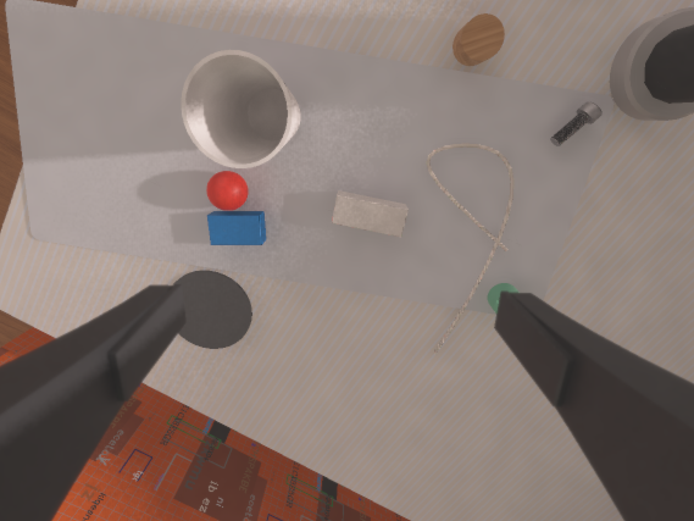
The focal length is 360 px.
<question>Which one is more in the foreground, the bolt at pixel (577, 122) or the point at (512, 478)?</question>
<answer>the bolt at pixel (577, 122)</answer>
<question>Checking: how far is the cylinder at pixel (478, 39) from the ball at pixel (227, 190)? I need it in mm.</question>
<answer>approx. 259 mm</answer>
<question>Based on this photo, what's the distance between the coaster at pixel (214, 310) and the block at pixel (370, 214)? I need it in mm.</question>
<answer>approx. 221 mm</answer>
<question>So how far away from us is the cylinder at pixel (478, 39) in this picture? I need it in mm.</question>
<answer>approx. 293 mm</answer>
